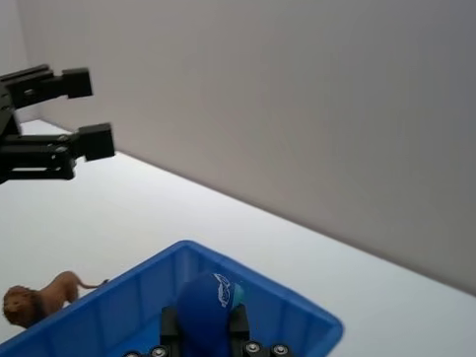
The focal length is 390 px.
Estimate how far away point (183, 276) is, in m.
0.413
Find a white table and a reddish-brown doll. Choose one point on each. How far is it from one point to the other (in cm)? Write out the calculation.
White table: pixel (135, 204), depth ≈ 61.0 cm
Reddish-brown doll: pixel (46, 296), depth ≈ 36.0 cm
Offset in the image plane ≈ 10.6 cm
Depth offset = 61.0 - 36.0 = 25.0 cm
Straight-line distance = √(offset in the image plane² + depth offset²) = √(10.6² + 25.0²) = 27.2 cm
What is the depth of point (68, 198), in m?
0.627
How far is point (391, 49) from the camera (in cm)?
40.5
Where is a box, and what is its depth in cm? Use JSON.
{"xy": [100, 313], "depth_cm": 33.8}
